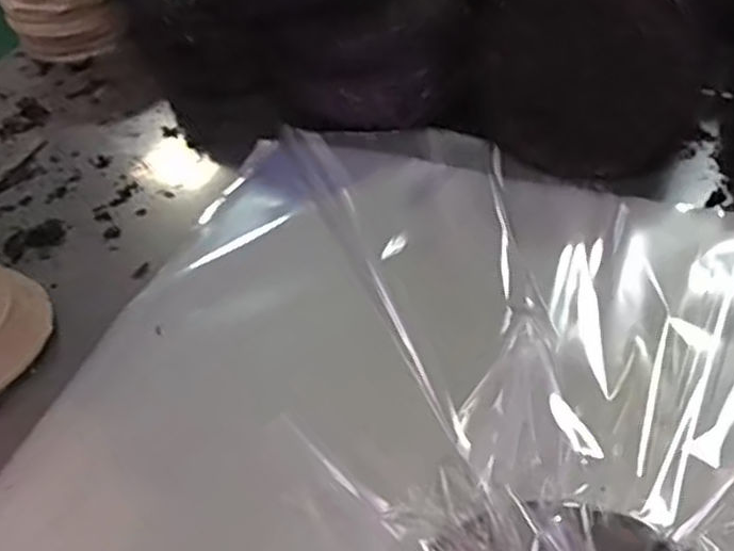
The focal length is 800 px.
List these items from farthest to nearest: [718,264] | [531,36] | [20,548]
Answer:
[531,36] > [718,264] > [20,548]

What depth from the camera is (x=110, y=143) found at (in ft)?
2.936

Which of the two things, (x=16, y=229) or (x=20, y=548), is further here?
(x=16, y=229)

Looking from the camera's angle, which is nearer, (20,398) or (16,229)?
(20,398)

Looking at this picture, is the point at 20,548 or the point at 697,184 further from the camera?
the point at 697,184

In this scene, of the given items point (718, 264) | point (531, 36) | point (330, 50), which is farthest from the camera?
point (330, 50)

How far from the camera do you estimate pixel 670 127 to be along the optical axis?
28.50 inches

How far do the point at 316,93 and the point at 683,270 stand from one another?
38.7 centimetres

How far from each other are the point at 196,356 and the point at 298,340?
0.081 m

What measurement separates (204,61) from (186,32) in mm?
39

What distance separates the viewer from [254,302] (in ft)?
2.209

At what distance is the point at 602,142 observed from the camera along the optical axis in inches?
30.09

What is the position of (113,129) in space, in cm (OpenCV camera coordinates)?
(-27.1, -15.7, 91.0)

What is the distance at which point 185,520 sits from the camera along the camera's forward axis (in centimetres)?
58.3

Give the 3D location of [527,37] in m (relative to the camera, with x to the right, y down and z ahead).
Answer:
(0.153, -0.222, 0.743)

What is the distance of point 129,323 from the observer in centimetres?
68.3

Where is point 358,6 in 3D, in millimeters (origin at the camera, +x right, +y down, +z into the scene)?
(-5, -266, 809)

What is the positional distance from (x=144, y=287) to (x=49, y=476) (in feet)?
0.637

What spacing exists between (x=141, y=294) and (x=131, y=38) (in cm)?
44.1

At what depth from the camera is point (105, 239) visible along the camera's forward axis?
791 millimetres

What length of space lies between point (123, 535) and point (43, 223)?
0.365m

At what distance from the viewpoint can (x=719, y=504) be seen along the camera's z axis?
39.5cm

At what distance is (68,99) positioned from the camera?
3.155ft
